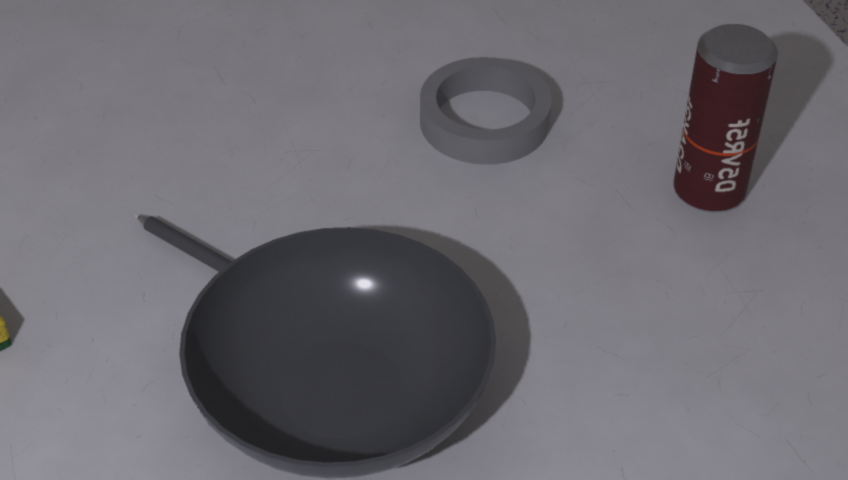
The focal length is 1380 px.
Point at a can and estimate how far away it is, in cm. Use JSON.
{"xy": [724, 116], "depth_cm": 92.8}
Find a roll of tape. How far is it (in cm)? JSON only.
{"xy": [485, 140], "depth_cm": 101.5}
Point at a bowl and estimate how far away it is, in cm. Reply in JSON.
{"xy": [338, 351], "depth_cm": 89.6}
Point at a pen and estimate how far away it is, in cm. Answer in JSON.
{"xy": [183, 242], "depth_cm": 95.8}
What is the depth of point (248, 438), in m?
0.828
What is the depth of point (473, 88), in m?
1.092
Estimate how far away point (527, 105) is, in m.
1.078
